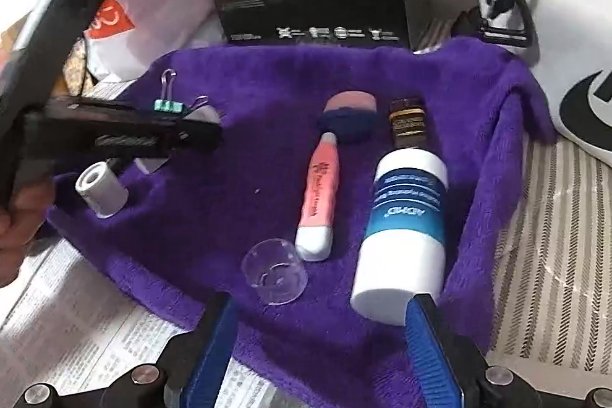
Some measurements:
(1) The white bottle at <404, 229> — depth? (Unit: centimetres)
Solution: Somewhere near 14.6 cm.
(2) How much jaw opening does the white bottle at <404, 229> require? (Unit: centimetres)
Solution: It's about 3.2 cm across.
